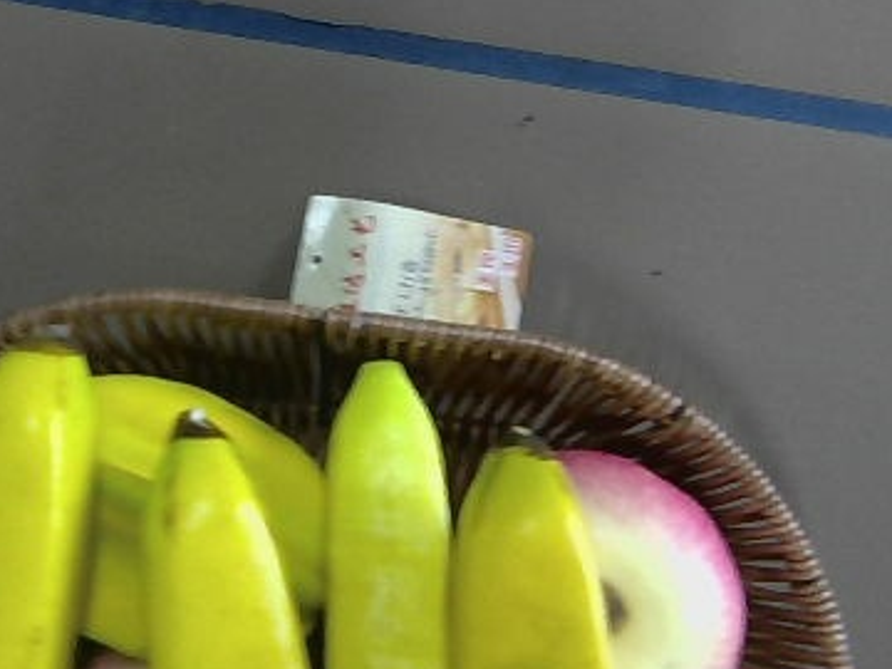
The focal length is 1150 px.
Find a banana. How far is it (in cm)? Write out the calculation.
Location: (531, 657)
Edge pixels: (452, 614), (603, 603)
Size in pixels = √((603 − 452)² + (614 − 603)²) = 151 px
Actual size ≈ 3.5 cm
Distance = focal length × actual size / size in pixels = 1150 × 3.5 / 151 = 26.7 cm
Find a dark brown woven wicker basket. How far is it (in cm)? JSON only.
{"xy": [283, 360], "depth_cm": 33.9}
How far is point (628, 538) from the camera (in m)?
0.30
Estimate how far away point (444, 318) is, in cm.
36.3
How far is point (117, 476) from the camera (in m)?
0.30
